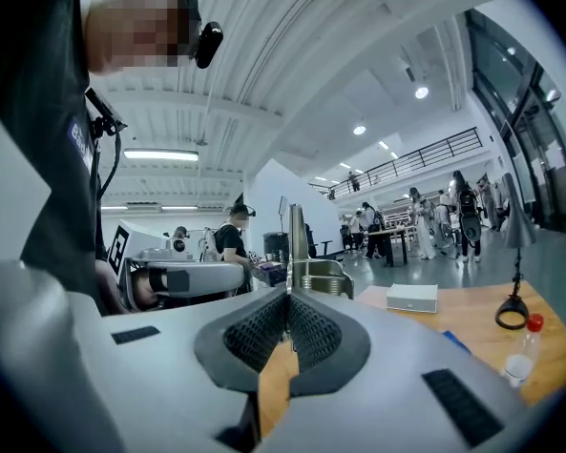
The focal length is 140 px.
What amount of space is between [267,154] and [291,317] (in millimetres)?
2599

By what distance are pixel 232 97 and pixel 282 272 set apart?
2.140m

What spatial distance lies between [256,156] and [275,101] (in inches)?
44.47

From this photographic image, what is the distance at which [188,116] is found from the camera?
1.456 m

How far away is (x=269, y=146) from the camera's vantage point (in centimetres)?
209.4

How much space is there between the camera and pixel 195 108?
120.2 centimetres

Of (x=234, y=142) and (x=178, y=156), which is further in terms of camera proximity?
(x=234, y=142)

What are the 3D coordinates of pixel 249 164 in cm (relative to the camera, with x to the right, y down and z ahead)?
(-70.4, -128.4, 282.5)

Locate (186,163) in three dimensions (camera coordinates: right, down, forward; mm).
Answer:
(-2003, -1275, 2541)

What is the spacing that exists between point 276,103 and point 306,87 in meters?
0.457

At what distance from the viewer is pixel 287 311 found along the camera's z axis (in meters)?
0.100

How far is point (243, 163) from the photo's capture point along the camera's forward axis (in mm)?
2935

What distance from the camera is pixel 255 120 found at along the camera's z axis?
5.208ft

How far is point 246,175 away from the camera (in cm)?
307.3

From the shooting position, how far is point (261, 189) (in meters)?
3.298

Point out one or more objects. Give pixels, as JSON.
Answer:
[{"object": "clip", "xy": [305, 257]}]

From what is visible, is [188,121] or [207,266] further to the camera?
[188,121]
